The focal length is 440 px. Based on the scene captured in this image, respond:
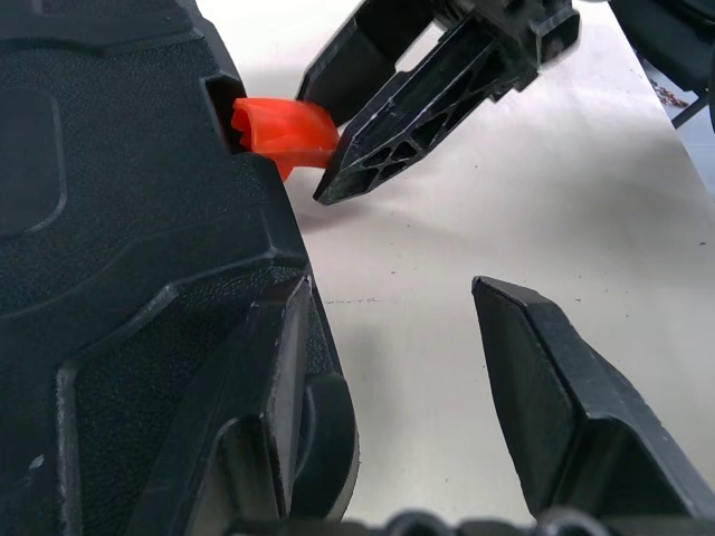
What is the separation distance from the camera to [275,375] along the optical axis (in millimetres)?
67

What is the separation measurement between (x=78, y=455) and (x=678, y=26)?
4.015ft

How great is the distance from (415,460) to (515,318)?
0.073 meters

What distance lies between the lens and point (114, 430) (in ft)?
0.293

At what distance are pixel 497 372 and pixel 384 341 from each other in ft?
0.218

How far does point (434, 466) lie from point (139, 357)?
89 mm

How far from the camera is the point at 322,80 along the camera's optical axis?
0.533 ft

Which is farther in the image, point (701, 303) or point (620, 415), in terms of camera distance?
point (701, 303)

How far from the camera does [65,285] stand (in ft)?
0.337

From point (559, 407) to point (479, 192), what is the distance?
142 millimetres

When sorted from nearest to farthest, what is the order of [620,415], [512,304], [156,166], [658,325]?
[620,415], [512,304], [156,166], [658,325]

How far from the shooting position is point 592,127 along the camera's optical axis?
0.746 ft

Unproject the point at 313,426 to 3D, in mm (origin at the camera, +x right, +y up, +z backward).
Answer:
(-9, -32, -91)

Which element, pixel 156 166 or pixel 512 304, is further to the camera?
pixel 156 166

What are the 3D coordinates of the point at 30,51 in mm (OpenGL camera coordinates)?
(-102, 69, -138)

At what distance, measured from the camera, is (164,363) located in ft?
0.310

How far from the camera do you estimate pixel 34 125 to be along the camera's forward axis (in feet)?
0.412

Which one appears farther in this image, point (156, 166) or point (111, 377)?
point (156, 166)

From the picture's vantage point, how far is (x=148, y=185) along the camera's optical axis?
4.65 inches

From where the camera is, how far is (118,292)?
103mm

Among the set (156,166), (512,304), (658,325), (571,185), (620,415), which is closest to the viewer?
(620,415)

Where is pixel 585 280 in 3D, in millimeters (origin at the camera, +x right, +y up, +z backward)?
(91, -4, -175)

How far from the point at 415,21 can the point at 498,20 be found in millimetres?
45
